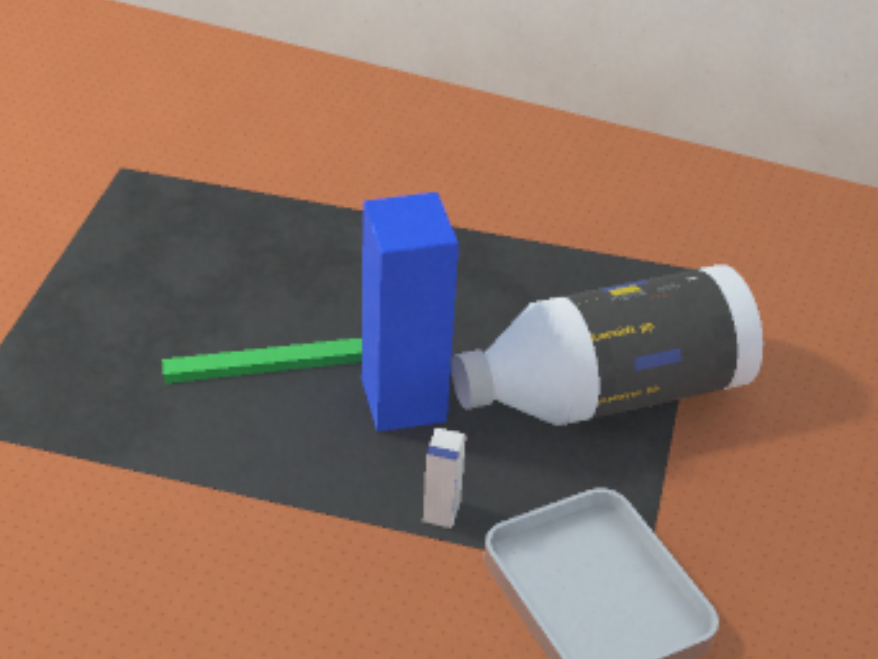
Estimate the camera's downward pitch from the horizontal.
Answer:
approx. 42 degrees
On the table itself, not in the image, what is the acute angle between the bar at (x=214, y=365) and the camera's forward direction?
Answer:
approx. 76 degrees
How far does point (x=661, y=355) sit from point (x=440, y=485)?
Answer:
approx. 5.5 inches
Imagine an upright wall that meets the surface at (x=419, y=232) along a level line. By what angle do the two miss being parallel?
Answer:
approx. 89 degrees
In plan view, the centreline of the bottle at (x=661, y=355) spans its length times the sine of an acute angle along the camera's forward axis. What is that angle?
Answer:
approx. 19 degrees
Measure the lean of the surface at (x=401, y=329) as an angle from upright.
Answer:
approx. 0 degrees
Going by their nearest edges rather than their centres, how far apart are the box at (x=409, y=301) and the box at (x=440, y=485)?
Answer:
approx. 2.0 inches
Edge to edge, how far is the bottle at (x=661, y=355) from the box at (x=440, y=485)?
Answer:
approx. 1.6 inches
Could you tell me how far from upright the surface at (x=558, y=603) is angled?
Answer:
approx. 90 degrees
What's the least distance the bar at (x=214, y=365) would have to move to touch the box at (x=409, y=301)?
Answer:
approx. 0.5 inches
